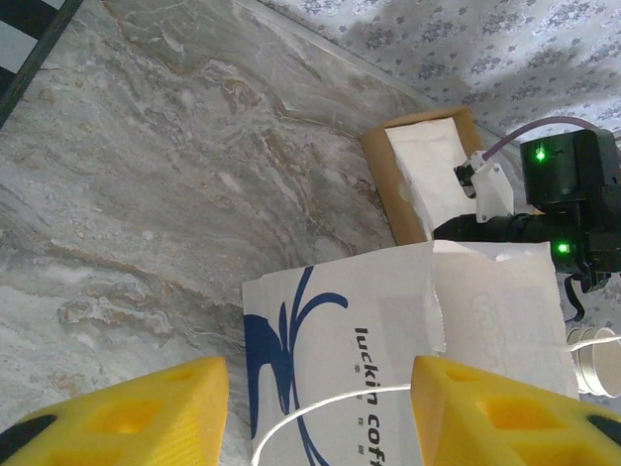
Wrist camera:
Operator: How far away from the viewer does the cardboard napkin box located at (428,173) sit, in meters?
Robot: 0.620 m
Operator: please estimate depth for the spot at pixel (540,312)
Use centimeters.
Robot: 26.0 cm
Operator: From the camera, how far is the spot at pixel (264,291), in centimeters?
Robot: 40.1 cm
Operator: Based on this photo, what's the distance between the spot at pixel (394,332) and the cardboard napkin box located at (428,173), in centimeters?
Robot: 44.2 cm
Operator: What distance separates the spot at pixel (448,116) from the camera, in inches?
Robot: 26.3 in
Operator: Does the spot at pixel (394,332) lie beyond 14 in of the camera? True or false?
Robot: false
